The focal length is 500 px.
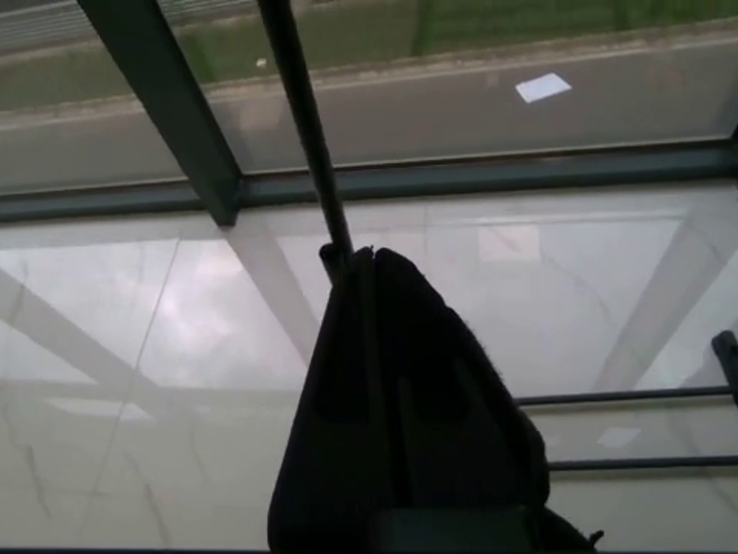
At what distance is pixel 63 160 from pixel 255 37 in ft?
2.69

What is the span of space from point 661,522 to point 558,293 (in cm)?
52.5

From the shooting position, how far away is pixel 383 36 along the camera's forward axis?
119.1cm

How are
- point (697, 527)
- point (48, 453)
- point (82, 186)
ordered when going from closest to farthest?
point (697, 527) → point (48, 453) → point (82, 186)

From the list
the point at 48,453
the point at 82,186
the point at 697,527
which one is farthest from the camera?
the point at 82,186

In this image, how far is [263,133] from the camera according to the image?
1.45 metres

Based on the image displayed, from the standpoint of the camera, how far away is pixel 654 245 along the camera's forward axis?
132.6cm

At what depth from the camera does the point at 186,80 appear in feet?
4.14

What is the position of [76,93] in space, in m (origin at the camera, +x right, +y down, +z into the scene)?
(-0.812, -0.511, 1.323)

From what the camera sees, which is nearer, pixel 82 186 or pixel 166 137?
pixel 166 137

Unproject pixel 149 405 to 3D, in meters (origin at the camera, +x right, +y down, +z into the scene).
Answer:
(-0.565, 0.330, 1.247)

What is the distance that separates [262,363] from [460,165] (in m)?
0.80

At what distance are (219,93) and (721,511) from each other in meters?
1.48

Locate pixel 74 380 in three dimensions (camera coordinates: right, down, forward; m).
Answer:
(-0.809, 0.285, 1.310)

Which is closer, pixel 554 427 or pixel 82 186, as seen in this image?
pixel 554 427

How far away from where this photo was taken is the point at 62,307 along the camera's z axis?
1452 millimetres

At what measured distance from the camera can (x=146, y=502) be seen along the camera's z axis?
44.10 inches

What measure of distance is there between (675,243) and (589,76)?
0.47 m

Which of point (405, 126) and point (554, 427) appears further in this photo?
point (405, 126)

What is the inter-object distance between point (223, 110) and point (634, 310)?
1184 millimetres

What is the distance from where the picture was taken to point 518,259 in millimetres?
1354

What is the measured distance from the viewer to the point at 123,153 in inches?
59.36

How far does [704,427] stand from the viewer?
43.07 inches
